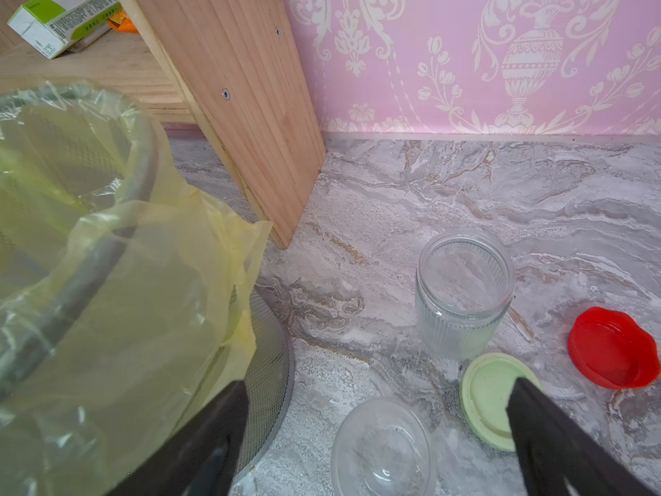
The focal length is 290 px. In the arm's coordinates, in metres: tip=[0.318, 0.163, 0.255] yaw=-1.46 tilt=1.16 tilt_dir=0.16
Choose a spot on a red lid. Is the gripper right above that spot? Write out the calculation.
Red lid: at (611, 349)
Spot straight below the gripper: (403, 458)
Offset right in the image ~ 0.224 m
Offset up in the image ~ 0.086 m
Image right, in the arm's axes = (cos(yaw), sin(yaw)) = (cos(-1.46), sin(-1.46)) = (0.111, -0.994)
Image up, in the arm's axes = (-sin(yaw), cos(yaw)) = (0.994, 0.111)
Move = offset right * image right + offset up * image up = 0.224 * (0.111, -0.994) + 0.086 * (0.994, 0.111) = (0.110, -0.213) m
Target = tip + move = (0.318, 0.163) + (0.110, -0.213) = (0.428, -0.050) m
Distance to move = sqrt(0.110**2 + (-0.213)**2) = 0.240 m
Lined up (within 0.02 m)? 0.240 >= 0.02, so no
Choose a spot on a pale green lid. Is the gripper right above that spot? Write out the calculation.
Pale green lid: at (492, 398)
Spot straight below the gripper: (403, 458)
Offset right in the image ~ 0.092 m
Offset up in the image ~ 0.045 m
Image right, in the arm's axes = (cos(yaw), sin(yaw)) = (cos(-1.46), sin(-1.46)) = (0.111, -0.994)
Image up, in the arm's axes = (-sin(yaw), cos(yaw)) = (0.994, 0.111)
Move = offset right * image right + offset up * image up = 0.092 * (0.111, -0.994) + 0.045 * (0.994, 0.111) = (0.055, -0.086) m
Target = tip + move = (0.318, 0.163) + (0.055, -0.086) = (0.373, 0.077) m
Distance to move = sqrt(0.055**2 + (-0.086)**2) = 0.102 m
Lined up (within 0.02 m)? 0.102 >= 0.02, so no
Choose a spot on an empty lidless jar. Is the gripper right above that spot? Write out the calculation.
Empty lidless jar: at (464, 302)
Spot straight below the gripper: (403, 458)
Offset right in the image ~ 0.055 m
Offset up in the image ~ 0.080 m
Image right, in the arm's axes = (cos(yaw), sin(yaw)) = (cos(-1.46), sin(-1.46)) = (0.111, -0.994)
Image up, in the arm's axes = (-sin(yaw), cos(yaw)) = (0.994, 0.111)
Move = offset right * image right + offset up * image up = 0.055 * (0.111, -0.994) + 0.080 * (0.994, 0.111) = (0.086, -0.046) m
Target = tip + move = (0.318, 0.163) + (0.086, -0.046) = (0.404, 0.117) m
Distance to move = sqrt(0.086**2 + (-0.046)**2) = 0.098 m
Lined up (within 0.02 m)? 0.098 >= 0.02, so no
